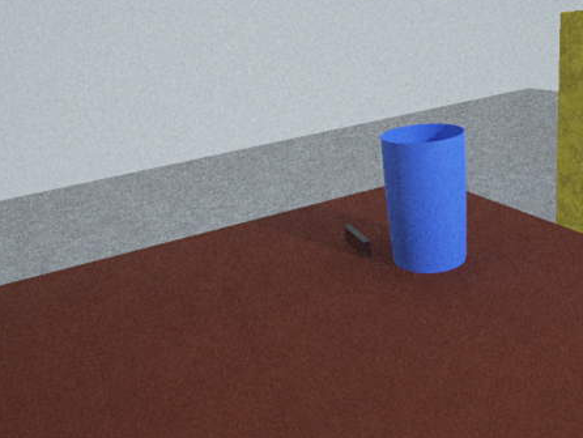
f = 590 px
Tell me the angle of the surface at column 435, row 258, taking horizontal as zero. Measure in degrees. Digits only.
87
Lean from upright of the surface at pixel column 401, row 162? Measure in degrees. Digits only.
0
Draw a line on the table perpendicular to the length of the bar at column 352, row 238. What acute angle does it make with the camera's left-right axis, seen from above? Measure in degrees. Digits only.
14
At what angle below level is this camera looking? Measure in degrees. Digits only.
20
